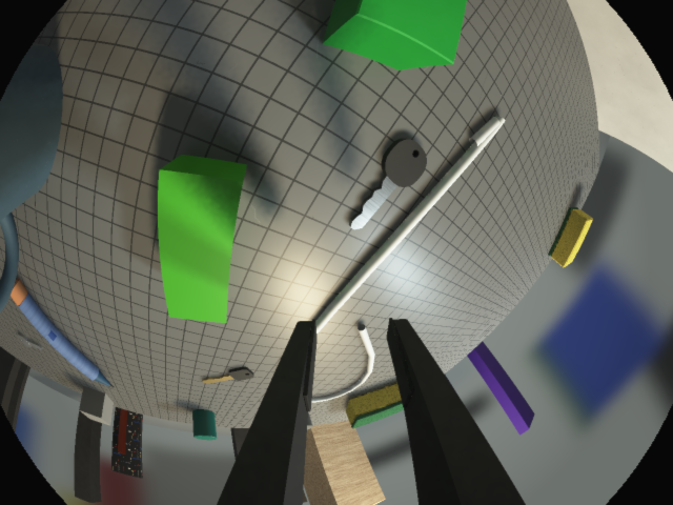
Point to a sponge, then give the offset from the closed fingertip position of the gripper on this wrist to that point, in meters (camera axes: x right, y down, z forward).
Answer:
(374, 405), offset (0.047, 0.182, 0.176)

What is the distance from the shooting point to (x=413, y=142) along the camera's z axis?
0.094 meters

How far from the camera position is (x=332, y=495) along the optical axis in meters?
0.826

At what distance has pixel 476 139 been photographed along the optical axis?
0.328ft

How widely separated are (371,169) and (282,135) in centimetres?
4.4

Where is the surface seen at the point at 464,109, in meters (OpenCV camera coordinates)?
(0.069, -0.077, 0.093)

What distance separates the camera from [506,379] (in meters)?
1.359

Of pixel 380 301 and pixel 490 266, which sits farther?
pixel 490 266

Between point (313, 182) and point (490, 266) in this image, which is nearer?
point (313, 182)

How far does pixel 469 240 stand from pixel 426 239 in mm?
48

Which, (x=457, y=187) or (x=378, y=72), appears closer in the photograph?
(x=378, y=72)

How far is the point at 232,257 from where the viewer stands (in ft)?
0.342

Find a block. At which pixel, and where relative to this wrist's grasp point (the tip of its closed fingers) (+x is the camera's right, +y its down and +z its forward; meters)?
(198, 234), offset (-0.054, -0.038, -0.025)

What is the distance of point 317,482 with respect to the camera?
3.150 feet

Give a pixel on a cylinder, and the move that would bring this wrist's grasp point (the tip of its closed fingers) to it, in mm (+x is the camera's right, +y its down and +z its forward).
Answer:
(204, 424), offset (-158, 165, 87)

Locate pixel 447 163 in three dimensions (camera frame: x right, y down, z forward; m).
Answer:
(0.062, -0.049, 0.111)

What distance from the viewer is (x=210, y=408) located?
0.649 ft

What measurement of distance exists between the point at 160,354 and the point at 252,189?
0.147m

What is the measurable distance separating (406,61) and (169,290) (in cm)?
12.8

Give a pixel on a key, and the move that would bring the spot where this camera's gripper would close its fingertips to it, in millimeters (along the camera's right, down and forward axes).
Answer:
[394,175], offset (21, -69, 9)

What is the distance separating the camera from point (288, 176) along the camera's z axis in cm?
9.1
